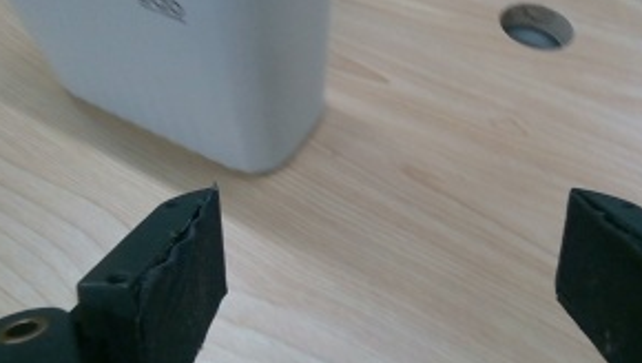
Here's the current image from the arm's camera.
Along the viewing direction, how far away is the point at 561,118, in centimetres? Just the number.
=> 26.7
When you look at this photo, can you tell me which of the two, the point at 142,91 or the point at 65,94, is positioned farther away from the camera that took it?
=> point at 65,94
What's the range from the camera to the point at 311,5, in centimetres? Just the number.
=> 19.0
